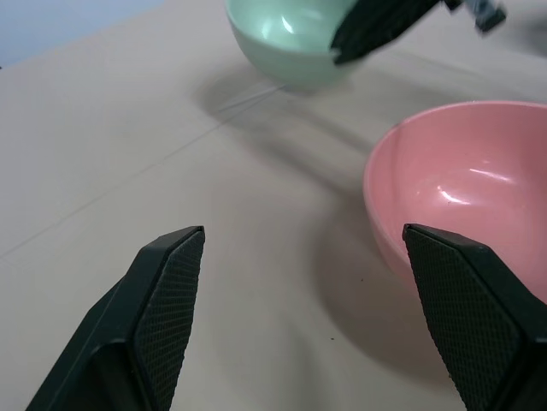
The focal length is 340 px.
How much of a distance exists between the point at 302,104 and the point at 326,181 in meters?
0.12

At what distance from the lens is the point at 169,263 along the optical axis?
7.2 cm

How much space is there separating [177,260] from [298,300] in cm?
13.9

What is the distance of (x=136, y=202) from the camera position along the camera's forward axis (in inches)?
11.20

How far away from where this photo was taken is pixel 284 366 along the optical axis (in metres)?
0.18

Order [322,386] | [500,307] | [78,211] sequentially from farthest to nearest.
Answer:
[78,211]
[322,386]
[500,307]

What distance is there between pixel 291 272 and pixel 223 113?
0.696 ft

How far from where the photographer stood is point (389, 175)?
0.708 ft

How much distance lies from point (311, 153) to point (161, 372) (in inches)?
9.75

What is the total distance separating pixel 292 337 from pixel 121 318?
146 millimetres

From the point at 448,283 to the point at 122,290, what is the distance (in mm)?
70

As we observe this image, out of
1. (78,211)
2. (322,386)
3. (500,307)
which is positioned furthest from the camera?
(78,211)

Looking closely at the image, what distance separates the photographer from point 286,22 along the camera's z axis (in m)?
0.34

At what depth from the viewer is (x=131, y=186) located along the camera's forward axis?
0.30 m

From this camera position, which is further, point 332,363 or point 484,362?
point 332,363

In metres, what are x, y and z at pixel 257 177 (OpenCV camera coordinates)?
(-0.013, -0.024, 0.286)

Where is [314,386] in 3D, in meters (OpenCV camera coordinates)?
(0.021, 0.092, 0.171)

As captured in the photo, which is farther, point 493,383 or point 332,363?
point 332,363

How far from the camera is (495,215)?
0.22 meters

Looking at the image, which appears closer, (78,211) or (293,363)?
(293,363)

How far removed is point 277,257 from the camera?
0.22 metres

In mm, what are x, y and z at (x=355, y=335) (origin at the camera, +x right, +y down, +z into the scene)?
(45, 71, 185)

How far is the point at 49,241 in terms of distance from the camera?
26.7 centimetres
